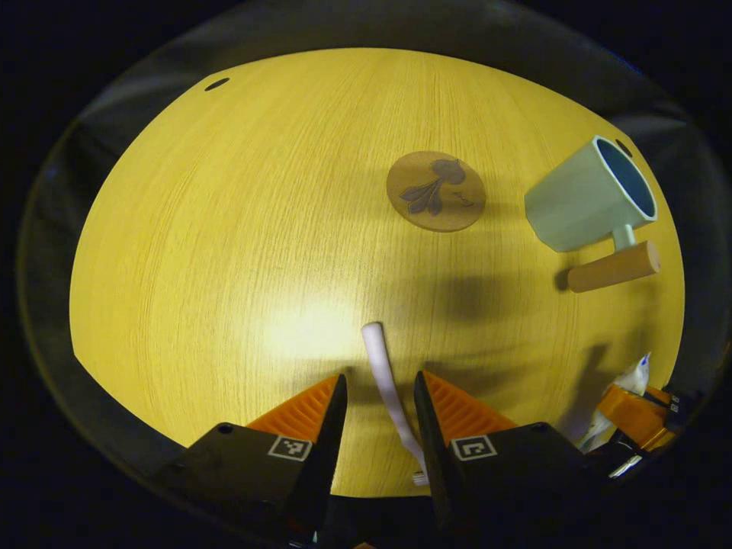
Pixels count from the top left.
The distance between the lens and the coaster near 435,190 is 0.174 m.
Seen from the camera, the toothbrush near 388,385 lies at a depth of 0.145 m.
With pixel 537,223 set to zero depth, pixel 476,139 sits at 0.027 m.
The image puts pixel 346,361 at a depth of 0.154 m.
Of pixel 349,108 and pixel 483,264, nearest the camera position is pixel 483,264.
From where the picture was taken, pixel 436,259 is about 0.166 m away.
